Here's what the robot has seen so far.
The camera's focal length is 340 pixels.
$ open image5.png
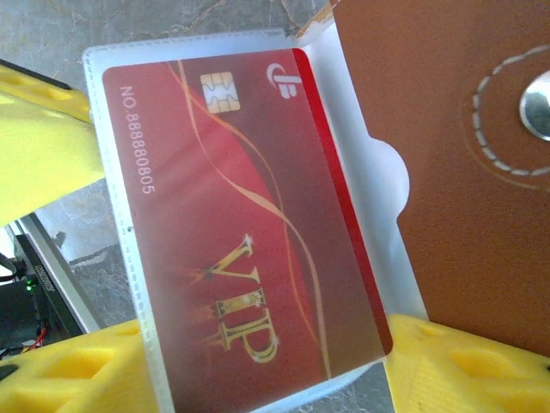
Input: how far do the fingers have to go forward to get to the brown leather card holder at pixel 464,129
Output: 6 mm
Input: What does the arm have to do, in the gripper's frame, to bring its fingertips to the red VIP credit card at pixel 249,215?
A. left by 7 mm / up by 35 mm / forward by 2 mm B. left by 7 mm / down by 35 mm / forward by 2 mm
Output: A.
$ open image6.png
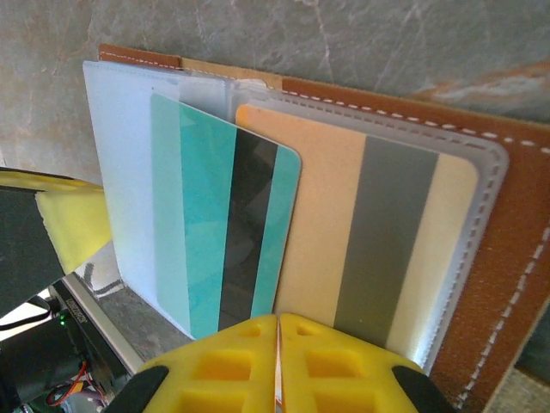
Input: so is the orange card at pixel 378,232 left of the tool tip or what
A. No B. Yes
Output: A.
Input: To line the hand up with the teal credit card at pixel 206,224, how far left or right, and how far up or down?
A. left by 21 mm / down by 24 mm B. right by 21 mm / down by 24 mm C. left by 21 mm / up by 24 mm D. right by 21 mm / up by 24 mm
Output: C.
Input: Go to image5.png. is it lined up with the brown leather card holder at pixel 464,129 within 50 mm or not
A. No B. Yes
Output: A.
